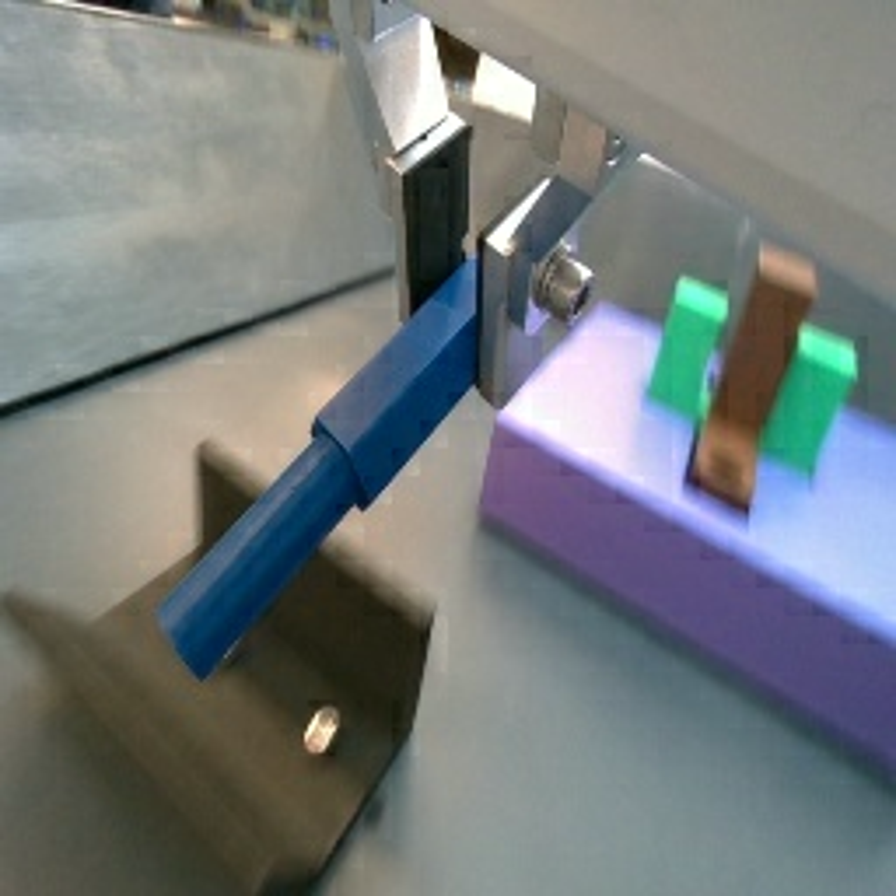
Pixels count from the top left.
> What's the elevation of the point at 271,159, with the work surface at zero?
7.9 centimeters
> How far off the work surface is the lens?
18.2 centimeters
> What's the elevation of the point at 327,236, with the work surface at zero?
3.3 centimeters
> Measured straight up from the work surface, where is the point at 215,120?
9.9 centimeters
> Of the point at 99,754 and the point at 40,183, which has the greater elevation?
the point at 40,183
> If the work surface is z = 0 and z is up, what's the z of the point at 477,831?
0.0 centimeters
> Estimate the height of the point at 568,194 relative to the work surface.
16.5 centimeters
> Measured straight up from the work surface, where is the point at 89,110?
10.3 centimeters
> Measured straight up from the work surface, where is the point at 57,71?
11.8 centimeters
